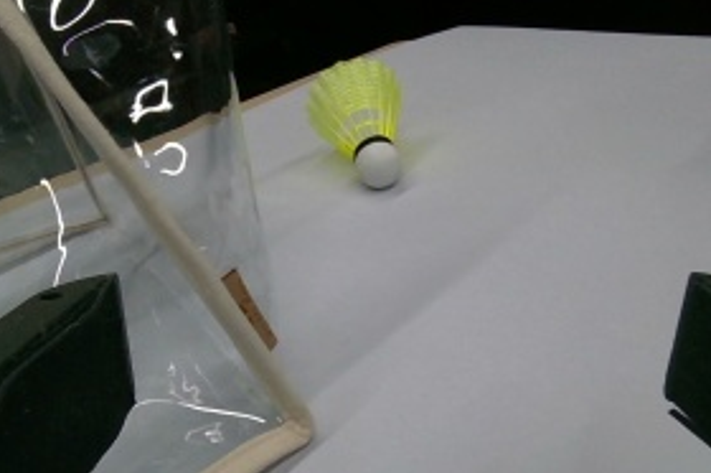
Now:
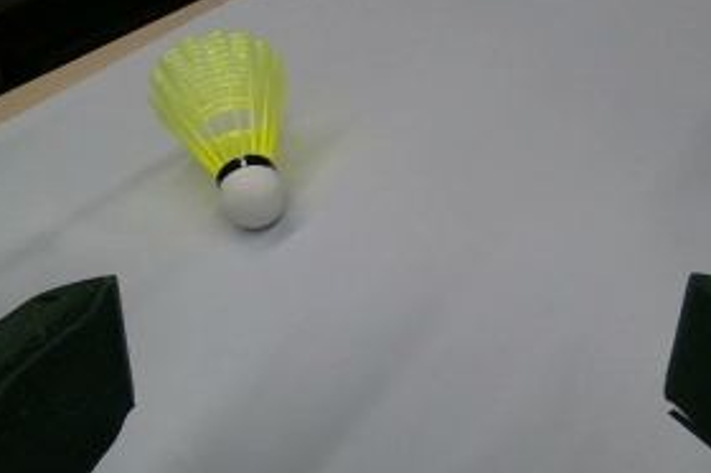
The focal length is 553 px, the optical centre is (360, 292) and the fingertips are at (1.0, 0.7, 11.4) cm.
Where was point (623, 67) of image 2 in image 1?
[659, 96]
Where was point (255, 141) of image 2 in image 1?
[382, 127]
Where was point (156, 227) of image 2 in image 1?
[305, 189]
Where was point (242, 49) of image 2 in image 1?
[376, 70]
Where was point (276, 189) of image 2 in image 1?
[395, 159]
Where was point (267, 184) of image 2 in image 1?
[390, 155]
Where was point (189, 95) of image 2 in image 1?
[338, 98]
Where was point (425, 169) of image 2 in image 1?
[504, 155]
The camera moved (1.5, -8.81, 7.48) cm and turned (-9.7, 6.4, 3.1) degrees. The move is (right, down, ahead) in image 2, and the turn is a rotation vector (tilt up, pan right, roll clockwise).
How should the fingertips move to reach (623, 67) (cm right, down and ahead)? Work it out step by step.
Same point in image 1: (659, 96)
Lens distortion: small
Without the rotation = (659, 96) rotated by (9.7, -6.4, -3.1) degrees = (590, -18)
Shift in y = -18 − 67 = -85 px
Pixels from centre = -18 − 292 = -310 px
Depth = (focal length × move down − pixels from centre × move ahead) / shift = (553 × (-8.81) − (-310) × 7.48) / (-85) = (-4871.93 − (-2318.8)) / (-85) = -2553.13 / (-85) = 30.0 cm
Right of the camera ≈ 14.4 cm
Down from the camera ≈ -12.3 cm
Offset = (right, down, depth) − fingertips = (14.4, -12.3, 30.0) − (1.0, 0.7, 11.4) = (13.4, -13.0, 18.6) cm
Would closing now pinch that exact spot? no
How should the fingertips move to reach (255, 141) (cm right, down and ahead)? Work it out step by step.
Same point in image 1: (382, 127)
Lens distortion: small
Without the rotation = (382, 127) rotated by (9.7, -6.4, -3.1) degrees = (307, 19)
Shift in y = 19 − 141 = -122 px
Pixels from centre = 19 − 292 = -273 px
Depth = (focal length × move down − pixels from centre × move ahead) / shift = (553 × (-8.81) − (-273) × 7.48) / (-122) = (-4871.93 − (-2042.04)) / (-122) = -2829.89 / (-122) = 23.2 cm
Right of the camera = (x − centre x) × depth / focal length = (255 − 360) × 23.2 / 553 = -4.4 cm
Down from the camera = (y − centre y) × depth / focal length = (141 − 292) × 23.2 / 553 = -6.3 cm
Offset = (right, down, depth) − fingertips = (-4.4, -6.3, 23.2) − (1.0, 0.7, 11.4) = (-5.4, -7.0, 11.8) cm
Would closing now pinch that exact spot? no
